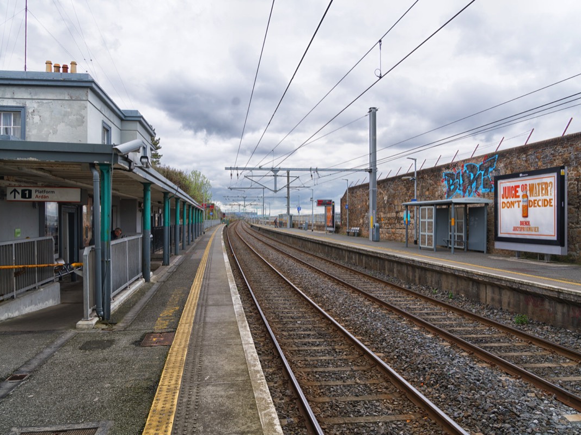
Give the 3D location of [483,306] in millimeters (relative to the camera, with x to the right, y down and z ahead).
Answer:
(4699, 2170, 9493)

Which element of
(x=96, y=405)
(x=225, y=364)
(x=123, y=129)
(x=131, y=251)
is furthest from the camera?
(x=123, y=129)

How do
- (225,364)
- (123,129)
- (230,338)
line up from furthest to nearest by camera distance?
1. (123,129)
2. (230,338)
3. (225,364)

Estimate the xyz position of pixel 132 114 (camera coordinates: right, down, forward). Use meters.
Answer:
(-8.07, -5.26, 19.33)

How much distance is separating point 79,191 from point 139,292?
3.24 m

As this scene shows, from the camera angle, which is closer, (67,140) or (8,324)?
(8,324)

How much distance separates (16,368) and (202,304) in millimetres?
4085

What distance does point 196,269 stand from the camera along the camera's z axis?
48.0 feet

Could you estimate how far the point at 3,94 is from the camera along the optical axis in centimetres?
1375

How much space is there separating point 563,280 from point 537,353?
3.75 metres

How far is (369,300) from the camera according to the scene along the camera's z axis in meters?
9.82

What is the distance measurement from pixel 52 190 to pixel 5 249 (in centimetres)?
146

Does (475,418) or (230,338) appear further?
(230,338)

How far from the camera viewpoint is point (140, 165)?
8188 millimetres

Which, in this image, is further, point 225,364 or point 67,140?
point 67,140

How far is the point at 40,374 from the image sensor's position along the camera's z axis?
15.3 ft

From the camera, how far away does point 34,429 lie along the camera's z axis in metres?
3.45

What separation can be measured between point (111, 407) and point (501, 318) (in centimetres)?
787

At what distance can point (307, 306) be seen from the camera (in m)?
9.21

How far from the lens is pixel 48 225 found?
11.0 meters

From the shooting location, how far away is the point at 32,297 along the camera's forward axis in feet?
26.3

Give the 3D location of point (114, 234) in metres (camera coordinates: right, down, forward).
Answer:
(-6.40, 0.63, 13.70)

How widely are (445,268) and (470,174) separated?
8.53 meters
